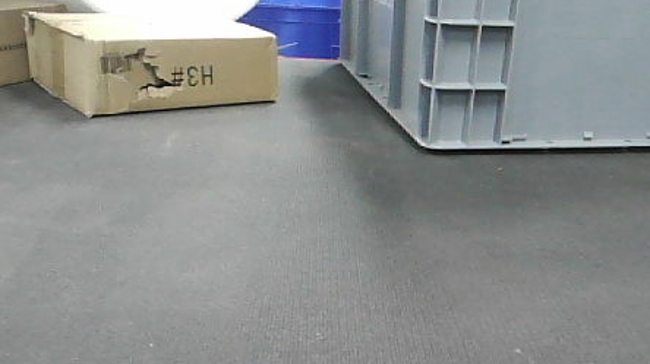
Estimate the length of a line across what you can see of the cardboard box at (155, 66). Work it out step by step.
Real size: about 33.7 cm
Opposite edges: (30, 64), (277, 69)
Size in pixels = sqrt((277 - 30)^2 + (69 - 64)^2) = 247 px
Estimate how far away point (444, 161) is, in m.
0.788
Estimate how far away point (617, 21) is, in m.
0.780
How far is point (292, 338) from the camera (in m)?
0.445
